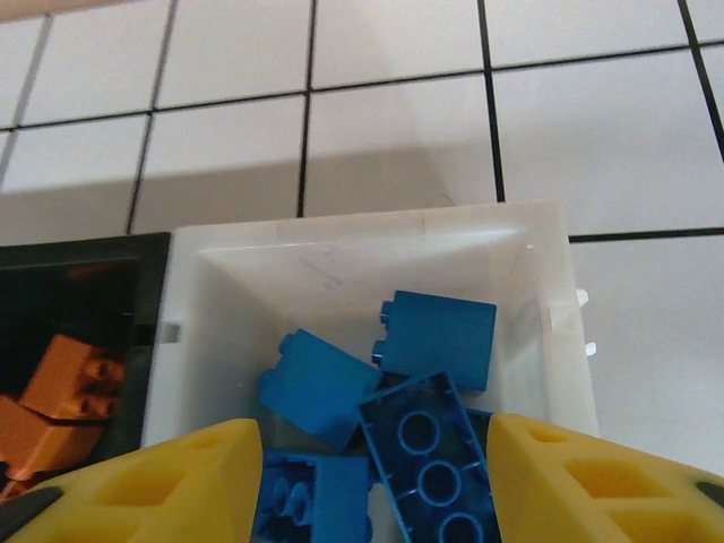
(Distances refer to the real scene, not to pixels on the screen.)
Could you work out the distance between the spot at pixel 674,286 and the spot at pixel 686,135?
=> approx. 3.0 in
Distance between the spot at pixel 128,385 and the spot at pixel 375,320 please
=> approx. 3.9 in
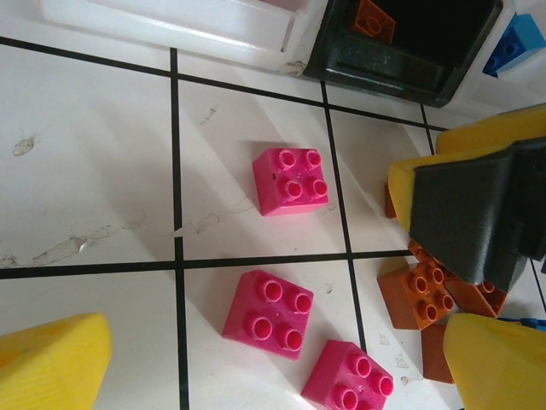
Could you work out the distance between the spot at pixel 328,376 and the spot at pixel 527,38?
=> approx. 11.6 in
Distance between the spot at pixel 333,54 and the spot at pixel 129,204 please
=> approx. 5.2 in
